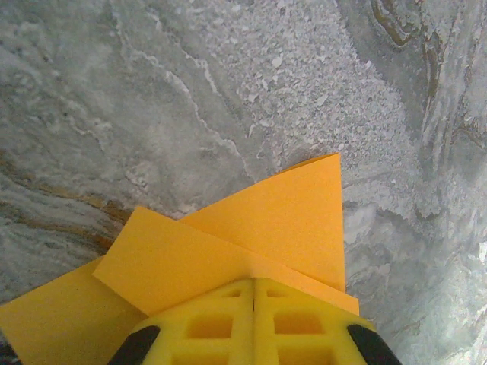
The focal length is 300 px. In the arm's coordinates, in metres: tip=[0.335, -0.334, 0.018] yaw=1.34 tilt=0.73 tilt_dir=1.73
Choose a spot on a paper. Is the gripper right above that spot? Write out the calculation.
Paper: at (289, 220)
Where the gripper would land: (247, 292)
Offset right in the image ≈ 0.013 m
Offset up in the image ≈ 0.022 m
Image right, in the arm's axes = (cos(yaw), sin(yaw)) = (cos(1.34), sin(1.34)) = (0.229, 0.973)
Image up, in the arm's axes = (-sin(yaw), cos(yaw)) = (-0.973, 0.229)
Move = offset right × image right + offset up × image up = 0.013 × (0.229, 0.973) + 0.022 × (-0.973, 0.229) = (-0.018, 0.018) m
Target = tip + move = (0.335, -0.334) + (-0.018, 0.018) = (0.317, -0.316) m
Distance to move = √((-0.018)² + 0.018²) = 0.025 m
Lined up (within 0.02 m)? 0.025 ≥ 0.02, so no
